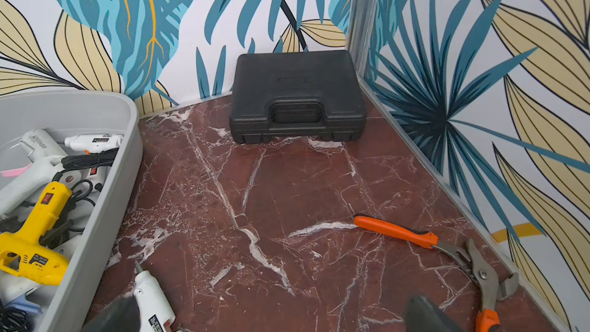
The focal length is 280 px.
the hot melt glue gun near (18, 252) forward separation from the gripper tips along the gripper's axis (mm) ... 198
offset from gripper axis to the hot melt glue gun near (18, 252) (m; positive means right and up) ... (-0.32, -0.18)
